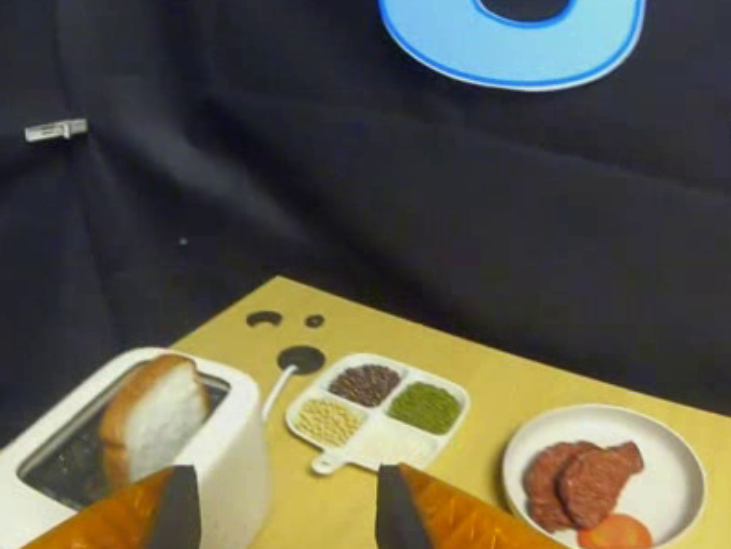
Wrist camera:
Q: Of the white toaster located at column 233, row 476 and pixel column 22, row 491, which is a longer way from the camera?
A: white toaster located at column 233, row 476
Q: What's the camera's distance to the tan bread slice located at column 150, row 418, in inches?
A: 12.1
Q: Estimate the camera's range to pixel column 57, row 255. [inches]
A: 35.3
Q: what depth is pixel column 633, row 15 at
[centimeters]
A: 48.7
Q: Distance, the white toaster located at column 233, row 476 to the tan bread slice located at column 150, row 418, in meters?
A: 0.087
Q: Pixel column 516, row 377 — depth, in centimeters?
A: 65.9
